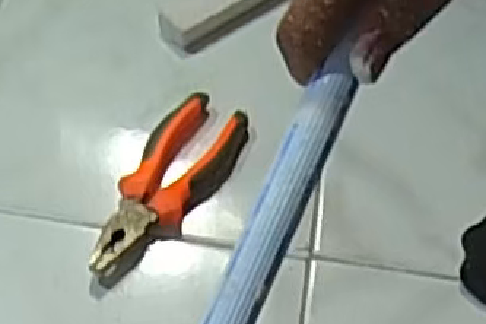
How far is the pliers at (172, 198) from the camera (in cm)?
67.7
